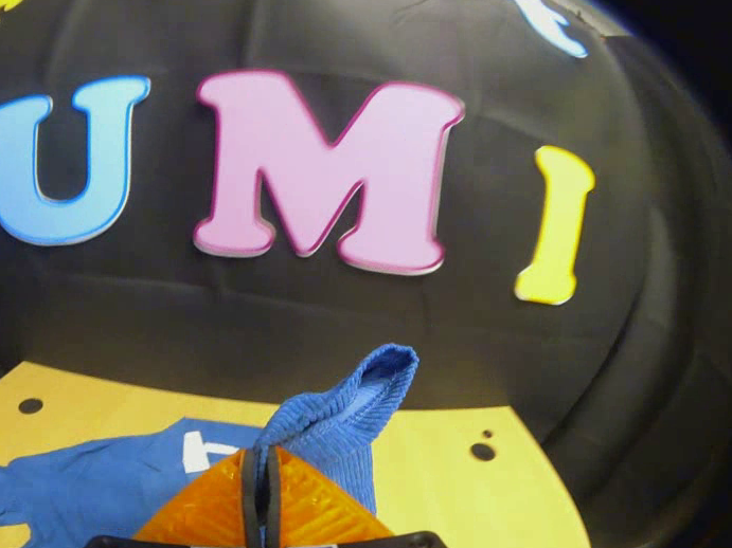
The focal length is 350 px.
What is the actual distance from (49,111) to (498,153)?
0.72 m

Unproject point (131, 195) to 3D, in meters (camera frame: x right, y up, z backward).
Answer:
(-0.326, 0.144, -0.397)

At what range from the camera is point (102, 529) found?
0.20m

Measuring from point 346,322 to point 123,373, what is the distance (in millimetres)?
449

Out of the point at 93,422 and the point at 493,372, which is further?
the point at 493,372

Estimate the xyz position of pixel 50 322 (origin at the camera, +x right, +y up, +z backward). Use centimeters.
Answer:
(-58.3, -9.0, -42.7)

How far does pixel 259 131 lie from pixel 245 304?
0.959 feet

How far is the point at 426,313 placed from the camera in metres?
0.55

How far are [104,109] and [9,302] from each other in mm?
477

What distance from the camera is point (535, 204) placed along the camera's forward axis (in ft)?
1.75

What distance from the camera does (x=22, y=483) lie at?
0.622ft

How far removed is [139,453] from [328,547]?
493 mm

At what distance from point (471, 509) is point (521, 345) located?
0.36m

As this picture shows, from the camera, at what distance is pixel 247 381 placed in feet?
1.80

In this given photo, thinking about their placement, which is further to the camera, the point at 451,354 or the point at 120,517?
the point at 451,354

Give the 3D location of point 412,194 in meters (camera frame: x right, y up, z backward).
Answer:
(0.072, 0.129, -0.479)

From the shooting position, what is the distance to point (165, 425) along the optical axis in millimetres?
439

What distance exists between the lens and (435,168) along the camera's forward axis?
1.554 feet

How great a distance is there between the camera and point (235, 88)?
0.39 meters

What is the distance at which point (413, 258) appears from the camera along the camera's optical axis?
0.51m
